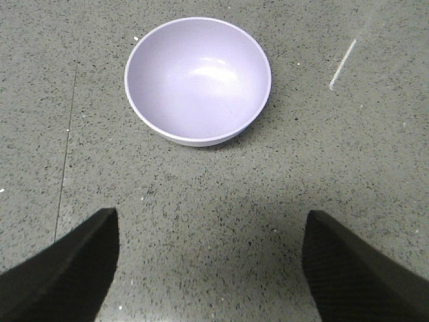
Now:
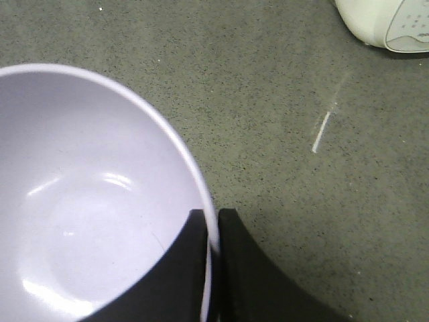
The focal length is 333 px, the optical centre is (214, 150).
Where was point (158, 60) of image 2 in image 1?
out of view
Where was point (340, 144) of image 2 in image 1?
[392, 75]
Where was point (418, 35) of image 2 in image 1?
out of view
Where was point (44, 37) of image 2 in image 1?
out of view
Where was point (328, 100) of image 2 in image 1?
[376, 20]
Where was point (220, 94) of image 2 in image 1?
[241, 11]
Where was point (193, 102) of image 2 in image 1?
hidden
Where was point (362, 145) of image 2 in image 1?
[419, 77]
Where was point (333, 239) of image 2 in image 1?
[386, 190]
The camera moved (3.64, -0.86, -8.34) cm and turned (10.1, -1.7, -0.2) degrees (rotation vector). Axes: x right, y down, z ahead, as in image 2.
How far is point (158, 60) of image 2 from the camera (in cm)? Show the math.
In image 1: out of view, so can't triangulate
Depth by eye ≈ 55.2 cm
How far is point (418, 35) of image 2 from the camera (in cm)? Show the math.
In image 1: out of view, so can't triangulate
Depth by eye ≈ 50.6 cm
